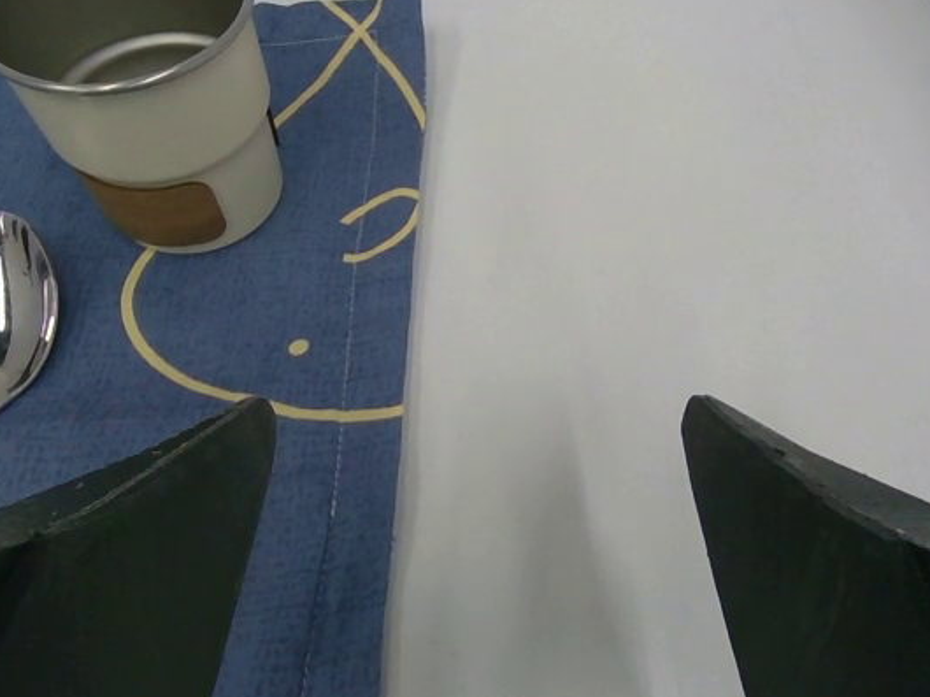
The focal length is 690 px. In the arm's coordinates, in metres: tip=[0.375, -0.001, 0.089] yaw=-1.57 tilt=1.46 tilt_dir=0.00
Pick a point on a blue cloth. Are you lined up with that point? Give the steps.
Blue cloth: at (225, 315)
Going straight down, the gripper lands at: (469, 519)
Error right in the picture ≈ -0.086 m
Error up in the picture ≈ 0.067 m
Picture right, in the arm's axes = (cos(yaw), sin(yaw)) = (cos(-1.57), sin(-1.57)) = (0.001, -1.000)
Picture up, in the arm's axes = (-sin(yaw), cos(yaw)) = (1.000, 0.001)
Move = error right × picture right + error up × picture up = -0.086 × (0.001, -1.000) + 0.067 × (1.000, 0.001) = (0.067, 0.086) m
Target = tip + move = (0.375, -0.001) + (0.067, 0.086) = (0.442, 0.085) m
Distance to move = √(0.067² + 0.086²) = 0.109 m
Lined up (within 0.02 m)? 0.109 ≥ 0.02, so no
